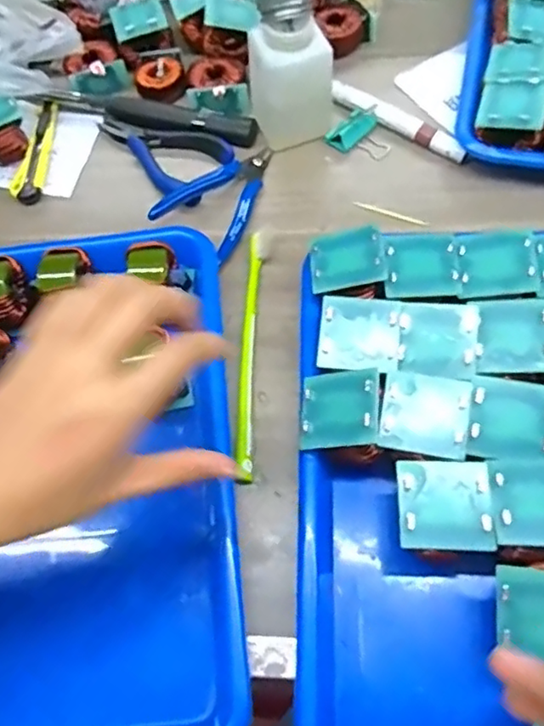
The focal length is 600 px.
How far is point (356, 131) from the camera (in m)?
0.47
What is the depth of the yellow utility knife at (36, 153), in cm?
50.8
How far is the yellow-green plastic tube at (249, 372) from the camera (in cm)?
40.5
